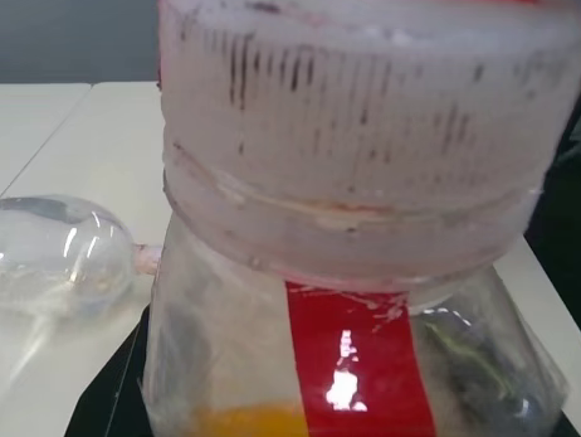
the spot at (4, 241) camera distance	28 centimetres.
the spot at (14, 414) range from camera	23 centimetres.
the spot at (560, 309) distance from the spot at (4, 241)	33 centimetres.
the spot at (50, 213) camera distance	28 centimetres.
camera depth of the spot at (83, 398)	6 centimetres.
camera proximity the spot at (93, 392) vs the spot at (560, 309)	The spot at (93, 392).
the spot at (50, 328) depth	28 centimetres.
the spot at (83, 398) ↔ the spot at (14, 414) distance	21 centimetres.
